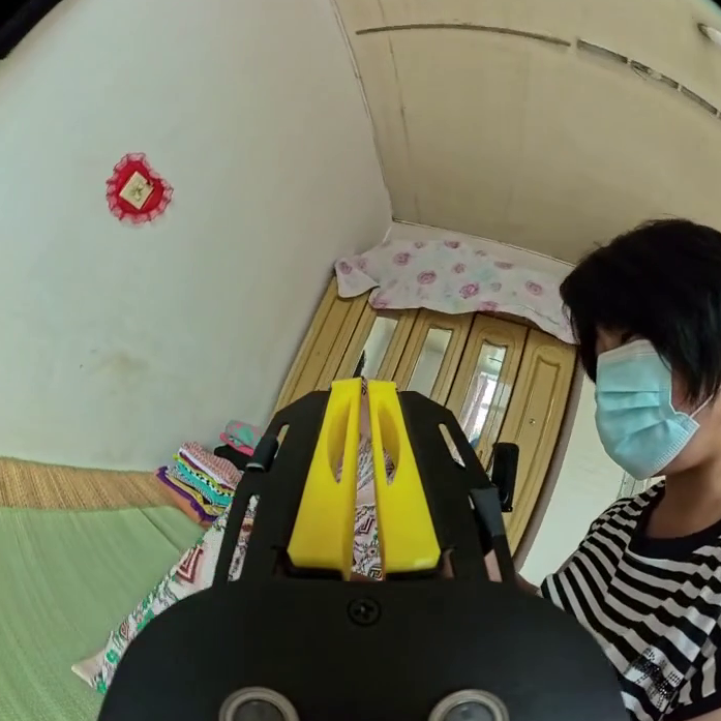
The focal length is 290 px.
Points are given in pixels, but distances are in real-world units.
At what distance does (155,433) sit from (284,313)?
94.4 cm

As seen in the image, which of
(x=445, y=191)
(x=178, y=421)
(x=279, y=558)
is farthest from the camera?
(x=445, y=191)

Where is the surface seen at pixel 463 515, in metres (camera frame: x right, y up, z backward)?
(0.027, -0.040, -0.065)

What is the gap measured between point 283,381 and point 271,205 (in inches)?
41.53

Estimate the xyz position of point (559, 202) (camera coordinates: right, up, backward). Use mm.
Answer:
(1342, 1129, -1568)

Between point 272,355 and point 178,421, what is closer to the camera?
point 178,421

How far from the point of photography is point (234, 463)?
1.19 meters

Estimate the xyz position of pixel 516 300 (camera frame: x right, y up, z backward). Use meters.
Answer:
(0.869, 0.353, -1.482)

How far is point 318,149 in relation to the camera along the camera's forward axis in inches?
53.14

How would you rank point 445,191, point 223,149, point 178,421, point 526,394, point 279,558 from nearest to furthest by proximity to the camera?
1. point 279,558
2. point 223,149
3. point 178,421
4. point 526,394
5. point 445,191

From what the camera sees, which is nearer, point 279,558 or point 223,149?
point 279,558

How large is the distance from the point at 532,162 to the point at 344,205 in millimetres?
1239

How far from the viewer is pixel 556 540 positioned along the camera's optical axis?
116.2 cm

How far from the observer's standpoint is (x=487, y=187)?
5.767ft

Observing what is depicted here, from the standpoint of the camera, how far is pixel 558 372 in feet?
4.66

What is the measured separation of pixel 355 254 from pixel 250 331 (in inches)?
41.44

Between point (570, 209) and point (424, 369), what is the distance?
5.153 feet

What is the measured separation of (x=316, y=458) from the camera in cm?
8.3

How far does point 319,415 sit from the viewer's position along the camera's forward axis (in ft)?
0.33

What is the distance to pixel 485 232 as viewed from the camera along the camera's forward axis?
2.17m

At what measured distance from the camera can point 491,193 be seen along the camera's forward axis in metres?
1.79

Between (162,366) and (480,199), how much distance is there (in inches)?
88.13

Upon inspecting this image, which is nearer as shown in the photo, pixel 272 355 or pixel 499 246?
pixel 272 355
